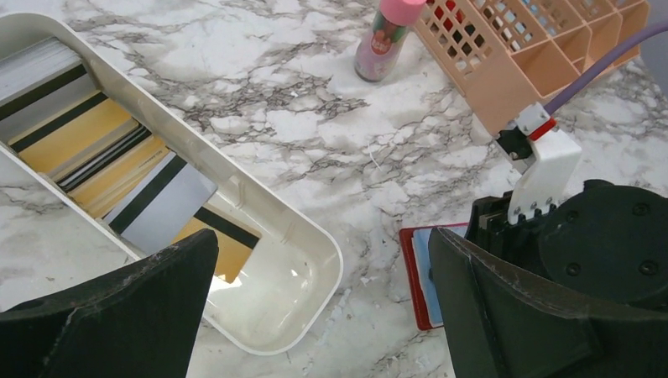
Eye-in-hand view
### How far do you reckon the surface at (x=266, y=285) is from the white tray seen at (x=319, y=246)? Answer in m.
Approx. 0.066 meters.

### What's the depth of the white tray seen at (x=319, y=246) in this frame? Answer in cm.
Approx. 31.6 centimeters.

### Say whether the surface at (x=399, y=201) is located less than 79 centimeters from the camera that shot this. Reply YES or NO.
YES.

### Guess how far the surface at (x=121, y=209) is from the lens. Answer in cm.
Approx. 31.5 centimeters.

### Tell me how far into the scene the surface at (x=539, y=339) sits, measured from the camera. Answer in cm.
Approx. 6.9 centimeters.

